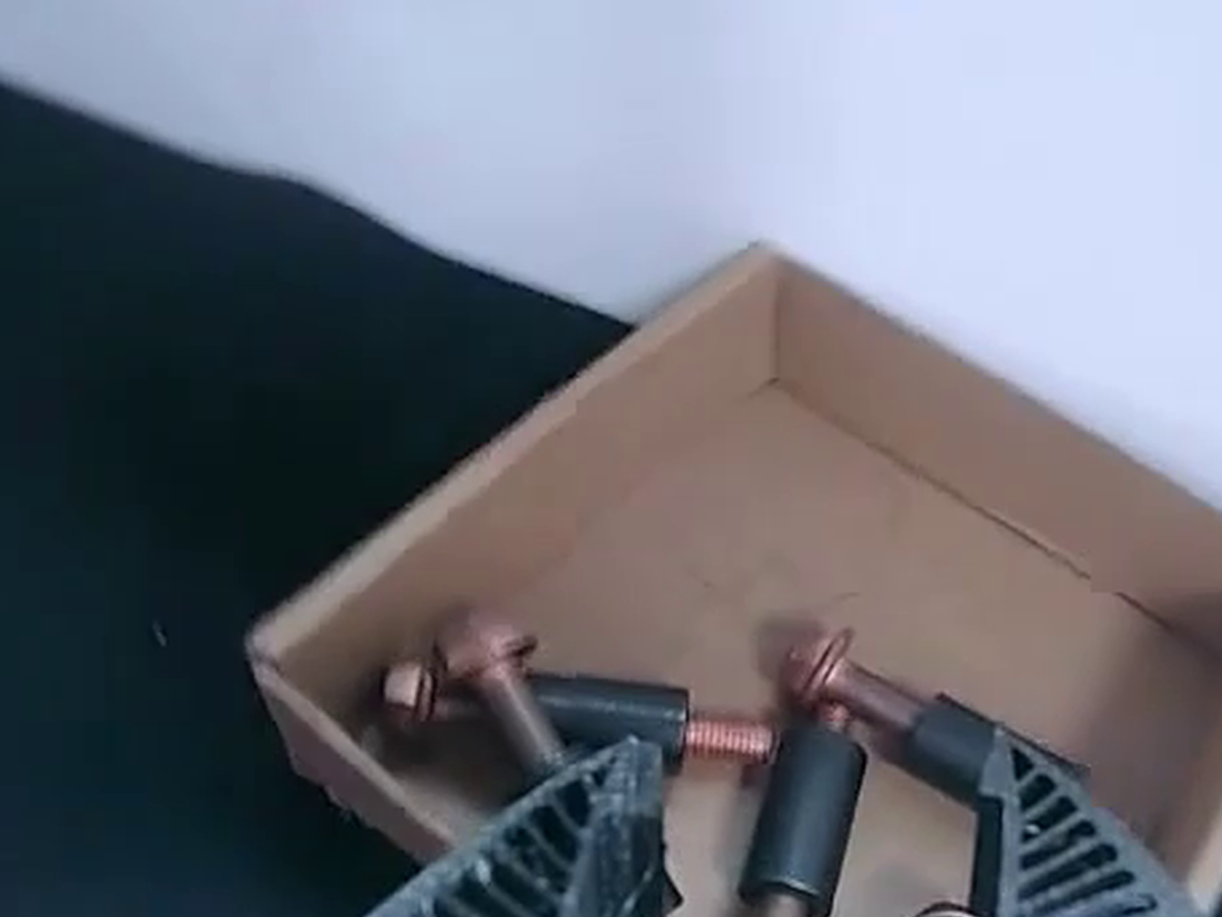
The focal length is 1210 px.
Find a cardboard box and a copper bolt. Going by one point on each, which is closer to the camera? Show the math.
Cardboard box: at (775, 457), depth ≈ 30.0 cm
Copper bolt: at (821, 674), depth ≈ 24.9 cm
Compare the depths: 24.9 < 30.0
Closer to the camera: copper bolt
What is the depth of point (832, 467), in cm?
29.9
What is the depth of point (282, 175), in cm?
33.8
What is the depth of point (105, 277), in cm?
30.8
